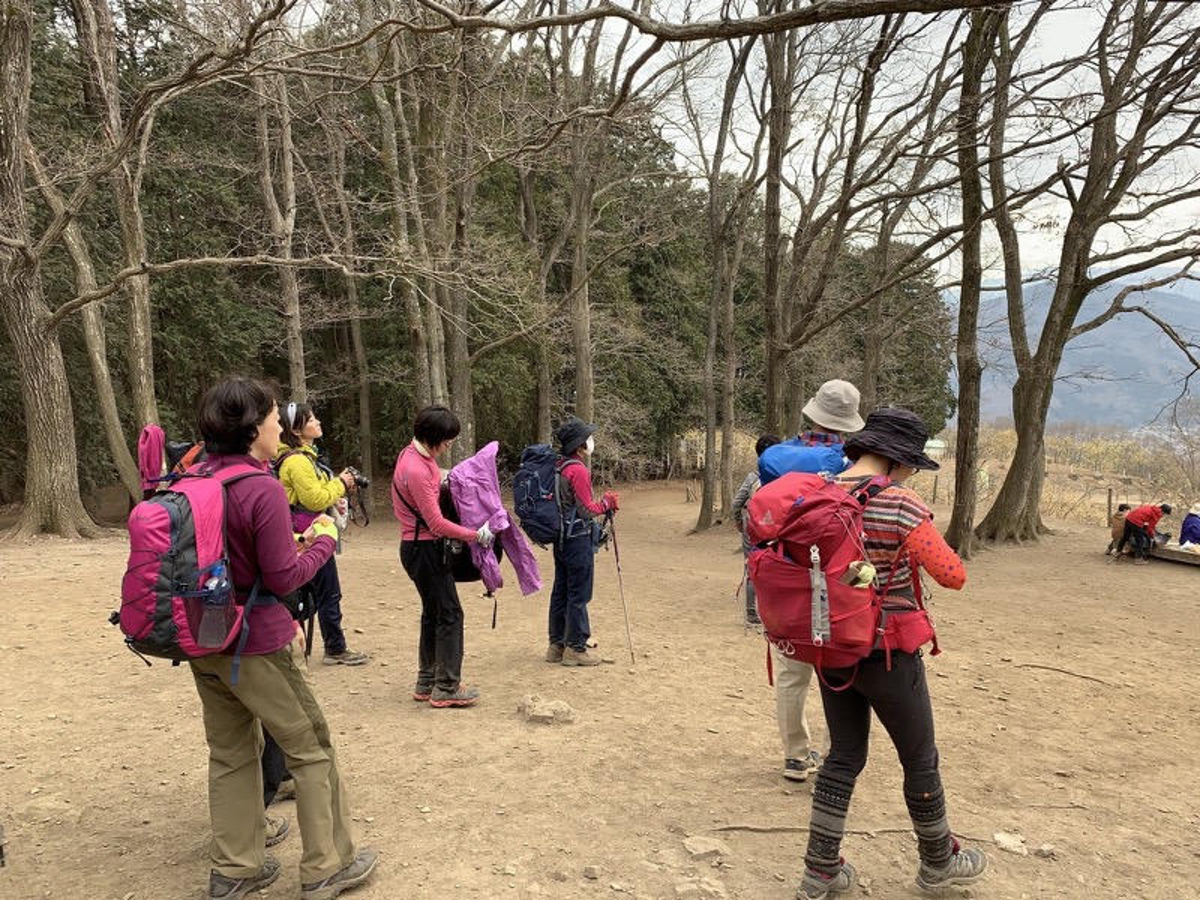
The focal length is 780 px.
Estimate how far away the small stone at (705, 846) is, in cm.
318.9
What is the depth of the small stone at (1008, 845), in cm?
334.3
